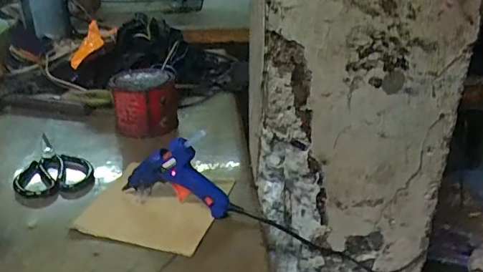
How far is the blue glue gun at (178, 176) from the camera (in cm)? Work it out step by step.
Edges: (128, 176), (229, 207)
Real size: about 12.8 cm
Size in pixels = sqrt((229 - 128)^2 + (207 - 176)^2) = 106 px
Focal length: about 470 px
Distance from the camera = focal length * real size / size in pixels = 470 * 12.8 / 106 = 56.8 cm
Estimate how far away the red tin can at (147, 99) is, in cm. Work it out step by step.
Edges: (113, 102), (178, 102)
Real size: about 10.9 cm
Size in pixels = 178 - 113 = 65 px
Distance from the camera = focal length * real size / size in pixels = 470 * 10.9 / 65 = 78.8 cm
